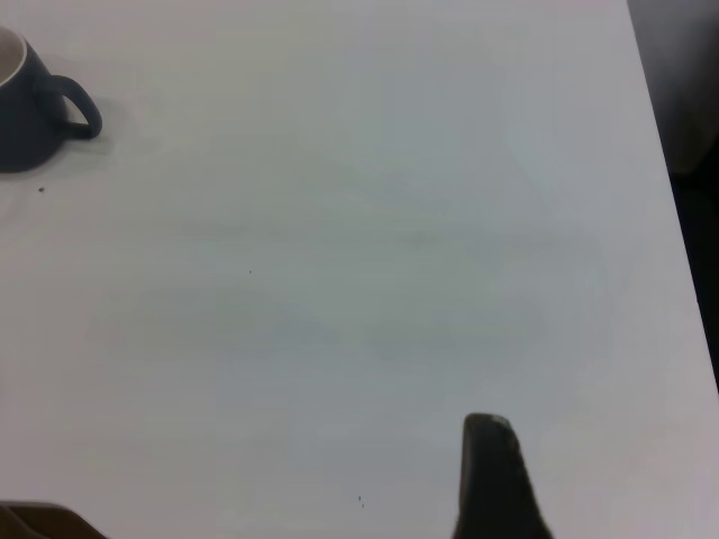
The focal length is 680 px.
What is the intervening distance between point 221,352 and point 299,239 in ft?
0.362

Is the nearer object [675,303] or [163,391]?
[163,391]

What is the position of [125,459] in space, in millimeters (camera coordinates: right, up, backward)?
(-152, -123, -458)

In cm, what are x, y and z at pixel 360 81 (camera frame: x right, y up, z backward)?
(0.6, 17.9, -63.0)

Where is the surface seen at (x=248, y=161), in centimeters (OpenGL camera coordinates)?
(-8.9, 9.7, -58.3)

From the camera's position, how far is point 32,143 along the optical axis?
21.74 inches

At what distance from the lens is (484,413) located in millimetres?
478

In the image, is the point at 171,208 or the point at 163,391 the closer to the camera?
the point at 163,391

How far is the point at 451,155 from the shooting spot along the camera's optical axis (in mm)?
589

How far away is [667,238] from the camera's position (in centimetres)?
55.2

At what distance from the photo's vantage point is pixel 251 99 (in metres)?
0.617

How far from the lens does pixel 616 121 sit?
0.611 meters

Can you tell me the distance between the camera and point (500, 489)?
0.319 feet

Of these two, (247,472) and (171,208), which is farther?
(171,208)

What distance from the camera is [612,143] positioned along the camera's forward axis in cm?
59.9

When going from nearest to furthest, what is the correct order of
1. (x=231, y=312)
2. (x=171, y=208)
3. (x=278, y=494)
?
(x=278, y=494) → (x=231, y=312) → (x=171, y=208)

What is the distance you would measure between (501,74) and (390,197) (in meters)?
0.175

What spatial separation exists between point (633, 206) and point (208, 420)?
14.86 inches

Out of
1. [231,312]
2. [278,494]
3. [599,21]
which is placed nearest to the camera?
[278,494]

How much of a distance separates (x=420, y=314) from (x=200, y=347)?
165 millimetres

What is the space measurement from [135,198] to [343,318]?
7.94 inches

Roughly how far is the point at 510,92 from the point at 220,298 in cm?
32.4

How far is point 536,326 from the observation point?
0.512 meters
